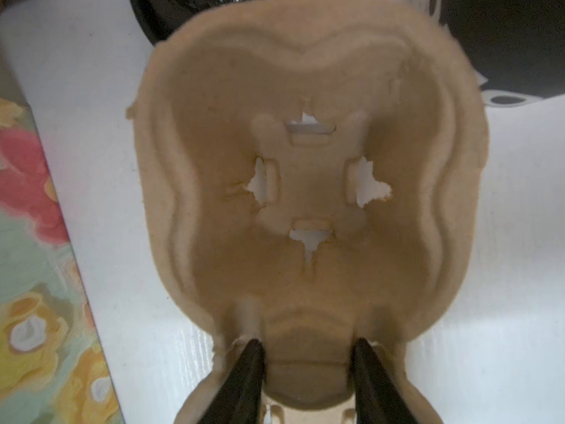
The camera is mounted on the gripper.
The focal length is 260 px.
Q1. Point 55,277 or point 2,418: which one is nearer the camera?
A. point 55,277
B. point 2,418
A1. B

